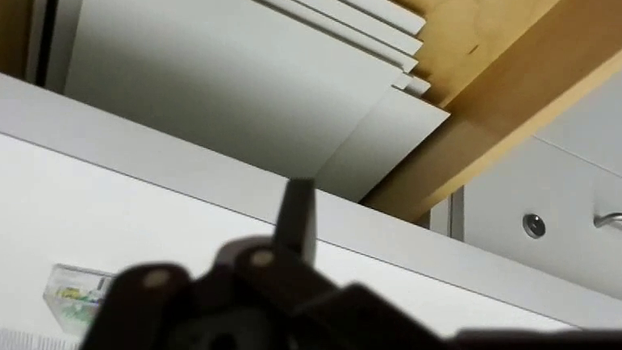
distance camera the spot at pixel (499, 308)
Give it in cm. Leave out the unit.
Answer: 45.8
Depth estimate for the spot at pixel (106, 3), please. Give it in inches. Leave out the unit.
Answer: 17.6
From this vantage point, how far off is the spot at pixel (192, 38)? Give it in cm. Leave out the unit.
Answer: 46.4
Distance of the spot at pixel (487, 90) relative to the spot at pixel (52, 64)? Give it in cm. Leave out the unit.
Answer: 36.0
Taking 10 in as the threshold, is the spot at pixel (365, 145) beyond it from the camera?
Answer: yes
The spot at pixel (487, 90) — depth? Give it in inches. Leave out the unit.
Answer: 18.2
